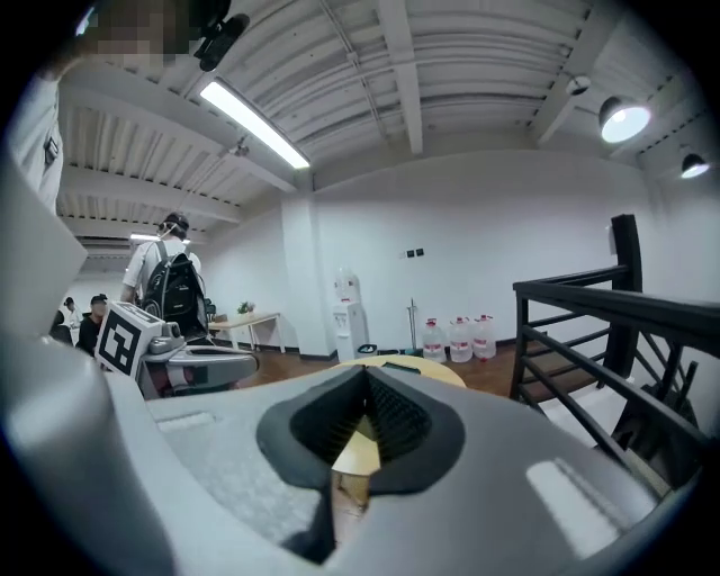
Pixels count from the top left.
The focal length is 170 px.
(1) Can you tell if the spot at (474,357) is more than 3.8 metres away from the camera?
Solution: No
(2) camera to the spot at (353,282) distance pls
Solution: About 2.09 metres.
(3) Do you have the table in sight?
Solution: Yes
